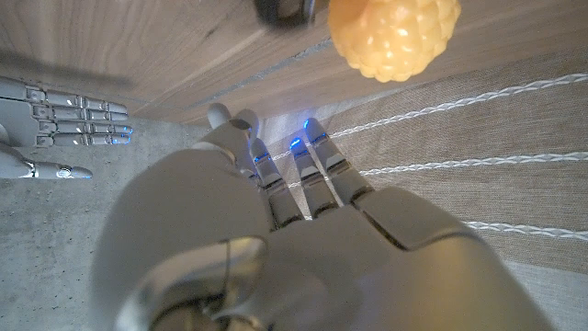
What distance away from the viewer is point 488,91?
361 millimetres

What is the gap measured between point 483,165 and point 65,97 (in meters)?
0.693

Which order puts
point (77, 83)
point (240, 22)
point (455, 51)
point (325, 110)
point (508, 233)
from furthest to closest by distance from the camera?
1. point (325, 110)
2. point (77, 83)
3. point (508, 233)
4. point (455, 51)
5. point (240, 22)

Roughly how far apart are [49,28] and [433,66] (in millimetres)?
545

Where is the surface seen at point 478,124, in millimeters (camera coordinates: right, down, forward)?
(339, -75, 370)

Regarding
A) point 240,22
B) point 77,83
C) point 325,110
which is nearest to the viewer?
point 240,22

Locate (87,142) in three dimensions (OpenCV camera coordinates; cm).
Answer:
(-33.1, -4.1, 33.8)

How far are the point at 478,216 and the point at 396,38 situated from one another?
0.387 m

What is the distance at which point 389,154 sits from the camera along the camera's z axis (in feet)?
1.558

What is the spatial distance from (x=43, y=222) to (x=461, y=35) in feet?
3.187

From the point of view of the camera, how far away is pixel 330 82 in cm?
42.2

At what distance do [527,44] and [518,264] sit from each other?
31.3cm

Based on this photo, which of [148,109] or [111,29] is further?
[148,109]

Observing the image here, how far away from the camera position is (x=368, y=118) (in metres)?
0.504

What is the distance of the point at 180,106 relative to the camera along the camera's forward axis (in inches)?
22.45

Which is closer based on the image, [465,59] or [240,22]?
[240,22]

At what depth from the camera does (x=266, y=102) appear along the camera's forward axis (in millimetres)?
560

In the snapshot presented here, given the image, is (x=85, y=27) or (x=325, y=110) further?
(x=325, y=110)

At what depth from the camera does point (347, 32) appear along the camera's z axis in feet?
0.473

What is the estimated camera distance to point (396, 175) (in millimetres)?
464

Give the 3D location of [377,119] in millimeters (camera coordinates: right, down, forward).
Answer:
(209, -112, 490)

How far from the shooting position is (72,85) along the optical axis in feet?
1.358

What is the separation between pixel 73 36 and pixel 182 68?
12.8 cm
